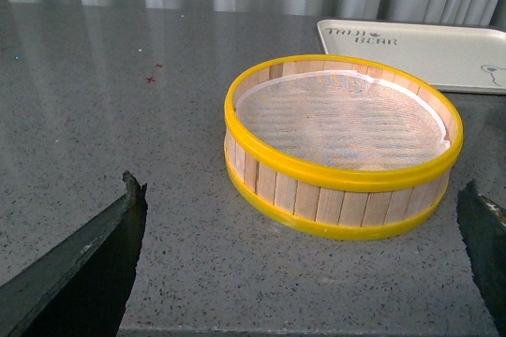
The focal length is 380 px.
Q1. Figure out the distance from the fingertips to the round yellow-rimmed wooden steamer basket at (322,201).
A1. 185 millimeters

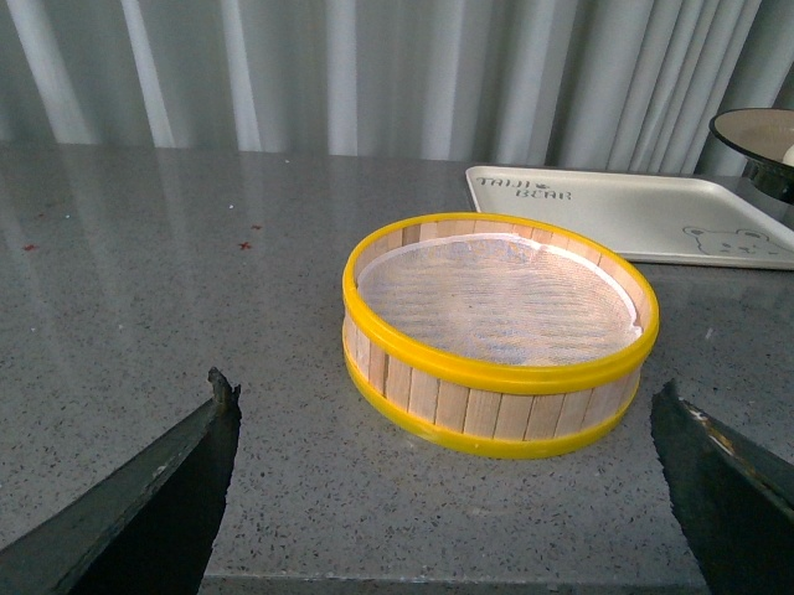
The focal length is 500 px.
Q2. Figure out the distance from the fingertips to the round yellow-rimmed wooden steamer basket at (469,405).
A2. 184 millimeters

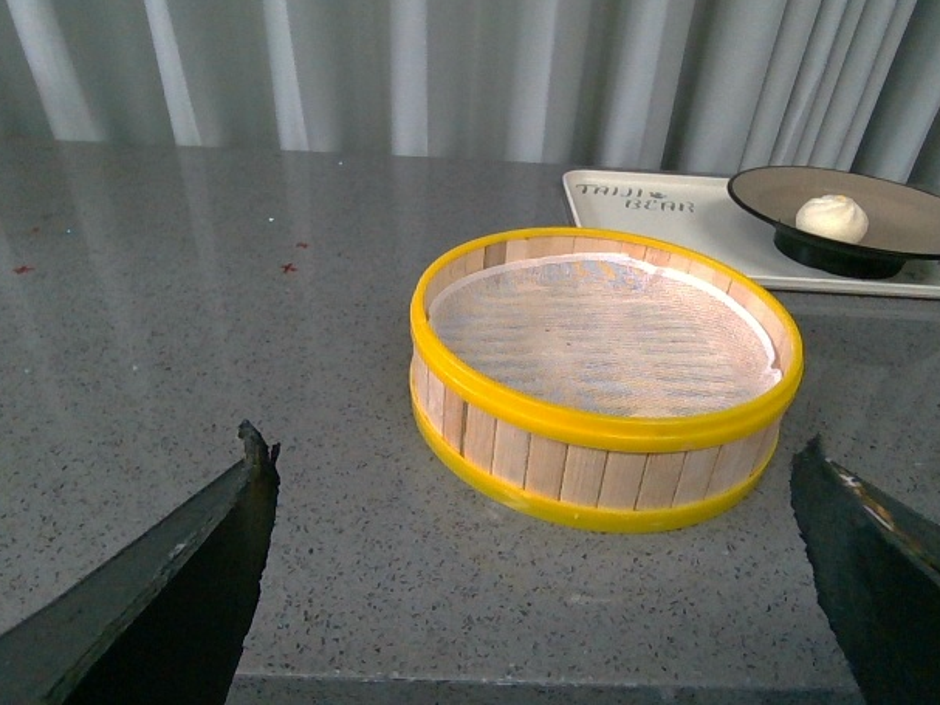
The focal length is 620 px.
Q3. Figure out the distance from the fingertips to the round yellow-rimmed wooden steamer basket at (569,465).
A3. 186 millimeters

